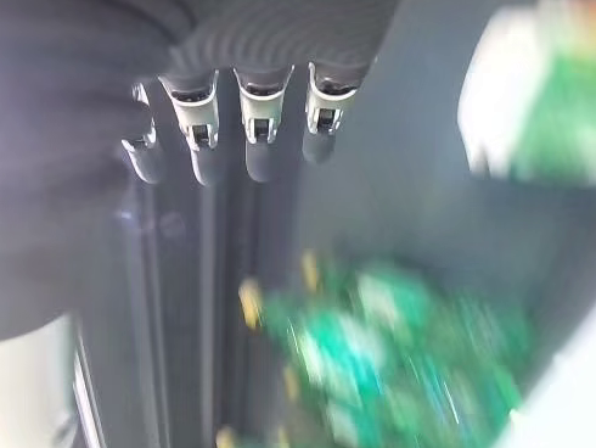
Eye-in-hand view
Query: Could you estimate how far pixel column 99, row 158 is from the camera?
Result: The camera is 59 millimeters from pixel column 99, row 158.
Query: Given 30 millimeters, is pixel column 44, row 367 nearer the camera than that? Return a boolean.
Result: False
Query: what depth is pixel column 321, row 33 at
Result: I'd say 70 millimeters.
Query: how about pixel column 326, row 46, is it farther than 40 millimeters from the camera
Return a boolean.
Result: True
Query: Range to pixel column 105, row 139?
Result: 57 millimeters, roughly.
Query: Let me know whether pixel column 22, row 392 is farther from the camera than 40 millimeters. Return a boolean.
Result: True
Query: How far off is pixel column 99, row 158 from pixel column 321, row 33?
Result: approx 44 millimeters
Query: Depth reading at pixel column 51, row 339?
Result: Close to 59 millimeters.
